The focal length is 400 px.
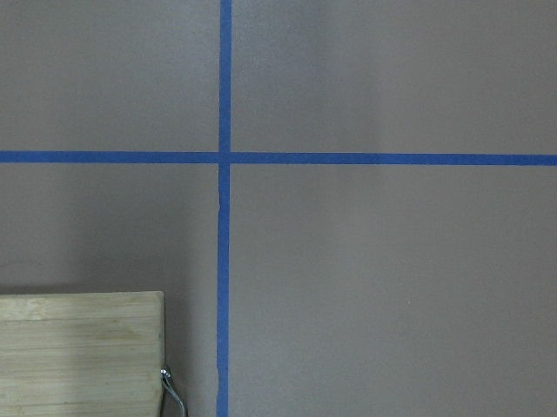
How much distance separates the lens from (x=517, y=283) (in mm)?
371

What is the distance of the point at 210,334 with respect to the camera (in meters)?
0.351

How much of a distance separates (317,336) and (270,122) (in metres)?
0.196

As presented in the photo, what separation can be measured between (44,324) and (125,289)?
0.215ft

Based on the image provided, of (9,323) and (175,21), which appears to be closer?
(9,323)

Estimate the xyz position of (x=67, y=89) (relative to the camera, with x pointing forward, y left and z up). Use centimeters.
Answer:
(35.2, 18.6, 10.4)

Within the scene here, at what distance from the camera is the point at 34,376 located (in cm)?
32.2

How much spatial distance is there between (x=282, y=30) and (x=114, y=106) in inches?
6.50

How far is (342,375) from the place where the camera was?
0.357 metres

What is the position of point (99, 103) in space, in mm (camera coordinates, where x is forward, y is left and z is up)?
(353, 158, 91)

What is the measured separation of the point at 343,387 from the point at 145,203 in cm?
23.8

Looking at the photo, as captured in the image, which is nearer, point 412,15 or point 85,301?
point 85,301

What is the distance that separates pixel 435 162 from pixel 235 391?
27.3cm

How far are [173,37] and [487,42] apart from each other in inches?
11.49

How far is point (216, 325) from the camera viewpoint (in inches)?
13.83

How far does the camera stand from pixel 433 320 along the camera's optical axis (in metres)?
0.364

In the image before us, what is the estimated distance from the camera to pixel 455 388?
0.363 meters

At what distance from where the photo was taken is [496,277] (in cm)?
37.0

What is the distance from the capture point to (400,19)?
37.4 cm

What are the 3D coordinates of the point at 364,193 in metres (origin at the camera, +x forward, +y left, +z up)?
(0.365, -0.077, 0.013)
